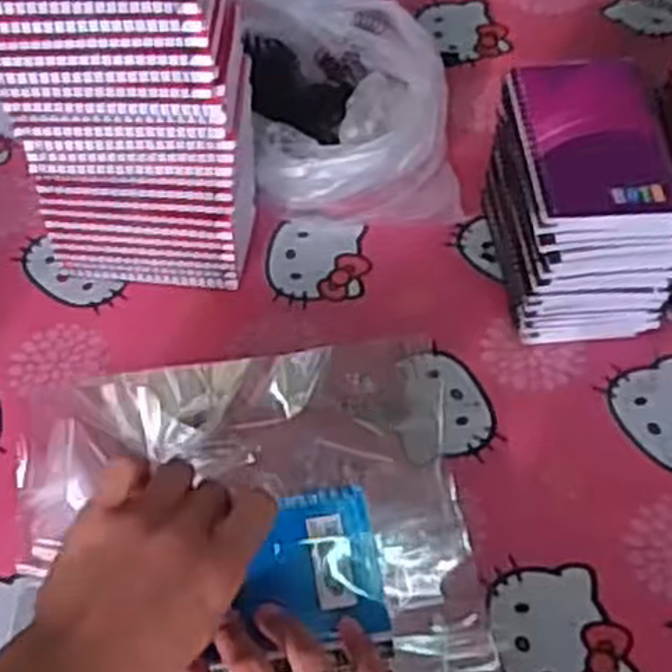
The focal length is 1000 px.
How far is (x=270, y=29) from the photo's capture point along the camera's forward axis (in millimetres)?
829

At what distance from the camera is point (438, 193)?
734 millimetres

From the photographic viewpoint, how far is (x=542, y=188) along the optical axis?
601mm

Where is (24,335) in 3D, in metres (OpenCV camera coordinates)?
(-0.221, -0.001, 0.695)

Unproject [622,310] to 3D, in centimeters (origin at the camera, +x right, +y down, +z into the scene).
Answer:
(18.8, -1.8, 67.1)

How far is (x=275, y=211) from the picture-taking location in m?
0.750

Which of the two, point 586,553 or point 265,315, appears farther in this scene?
point 265,315

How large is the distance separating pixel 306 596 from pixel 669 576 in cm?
21.8

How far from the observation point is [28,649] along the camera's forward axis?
0.429m

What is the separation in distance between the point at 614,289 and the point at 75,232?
36.1 centimetres

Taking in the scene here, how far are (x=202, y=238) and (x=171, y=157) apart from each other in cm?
7.0

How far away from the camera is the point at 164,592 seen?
0.438 meters

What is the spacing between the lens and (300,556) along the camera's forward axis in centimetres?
54.0

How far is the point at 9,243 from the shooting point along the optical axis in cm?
74.2

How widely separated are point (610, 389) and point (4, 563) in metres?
0.397

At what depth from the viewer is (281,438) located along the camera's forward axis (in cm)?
63.3

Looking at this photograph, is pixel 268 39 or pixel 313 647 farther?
pixel 268 39

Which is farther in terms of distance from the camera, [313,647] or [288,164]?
[288,164]

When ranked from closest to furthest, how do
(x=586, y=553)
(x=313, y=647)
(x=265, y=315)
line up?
(x=313, y=647) → (x=586, y=553) → (x=265, y=315)

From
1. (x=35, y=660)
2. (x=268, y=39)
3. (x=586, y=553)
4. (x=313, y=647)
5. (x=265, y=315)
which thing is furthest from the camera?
(x=268, y=39)

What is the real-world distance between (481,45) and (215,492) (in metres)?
0.526

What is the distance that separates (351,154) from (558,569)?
1.026 ft

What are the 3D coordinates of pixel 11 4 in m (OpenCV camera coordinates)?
(-0.174, -0.178, 0.516)
